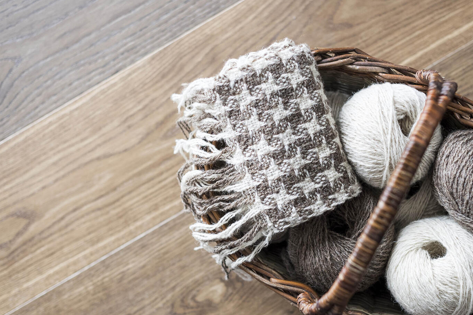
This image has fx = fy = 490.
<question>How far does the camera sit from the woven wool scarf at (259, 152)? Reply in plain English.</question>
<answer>The woven wool scarf at (259, 152) sits about 44.6 cm away.</answer>
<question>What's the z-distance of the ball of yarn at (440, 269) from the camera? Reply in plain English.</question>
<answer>Its depth is about 43.6 cm.</answer>
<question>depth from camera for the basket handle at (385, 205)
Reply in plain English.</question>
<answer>Looks like 36.3 cm.</answer>
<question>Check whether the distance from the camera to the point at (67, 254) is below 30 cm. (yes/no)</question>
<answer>no</answer>
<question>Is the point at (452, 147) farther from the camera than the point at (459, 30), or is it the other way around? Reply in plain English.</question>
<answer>The point at (459, 30), I'd say.</answer>
